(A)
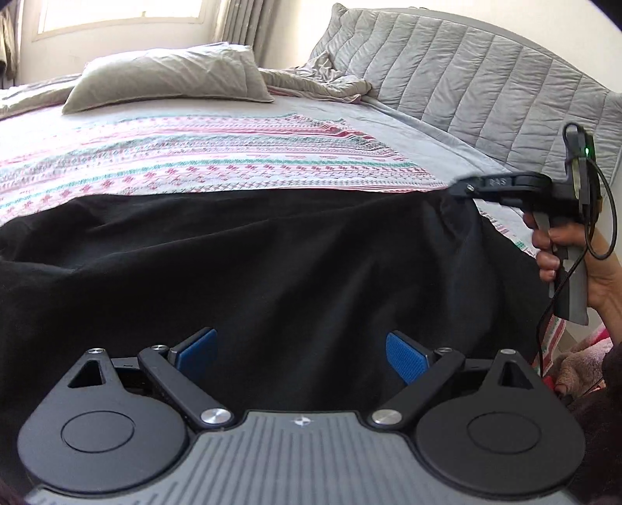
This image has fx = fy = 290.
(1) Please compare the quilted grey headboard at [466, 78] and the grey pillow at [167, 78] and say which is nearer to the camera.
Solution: grey pillow
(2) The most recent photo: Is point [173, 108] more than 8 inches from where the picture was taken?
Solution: yep
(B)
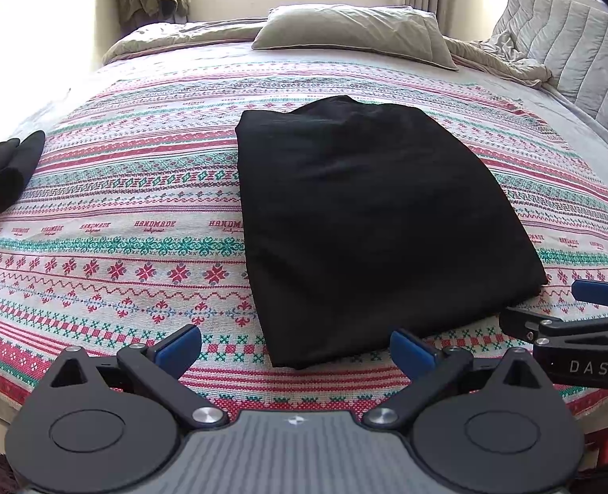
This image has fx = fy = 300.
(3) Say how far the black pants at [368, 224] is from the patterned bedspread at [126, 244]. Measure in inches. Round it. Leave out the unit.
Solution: 7
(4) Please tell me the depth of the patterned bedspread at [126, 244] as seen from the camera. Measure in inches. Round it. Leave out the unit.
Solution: 8
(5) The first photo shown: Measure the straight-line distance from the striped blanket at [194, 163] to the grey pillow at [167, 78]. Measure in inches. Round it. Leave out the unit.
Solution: 19
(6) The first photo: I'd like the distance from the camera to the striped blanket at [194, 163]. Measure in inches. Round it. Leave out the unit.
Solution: 13
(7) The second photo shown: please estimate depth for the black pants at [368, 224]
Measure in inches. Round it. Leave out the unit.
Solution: 8
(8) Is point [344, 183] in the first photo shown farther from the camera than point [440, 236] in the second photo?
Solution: yep
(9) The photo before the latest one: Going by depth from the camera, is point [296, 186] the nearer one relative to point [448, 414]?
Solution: nope
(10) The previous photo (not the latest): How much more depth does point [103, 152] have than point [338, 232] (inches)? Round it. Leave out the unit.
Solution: 3
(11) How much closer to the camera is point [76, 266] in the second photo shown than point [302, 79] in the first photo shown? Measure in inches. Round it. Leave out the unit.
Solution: 31
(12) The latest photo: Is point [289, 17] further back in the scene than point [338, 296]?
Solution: yep
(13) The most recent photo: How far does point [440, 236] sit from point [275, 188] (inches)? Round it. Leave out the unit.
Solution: 5
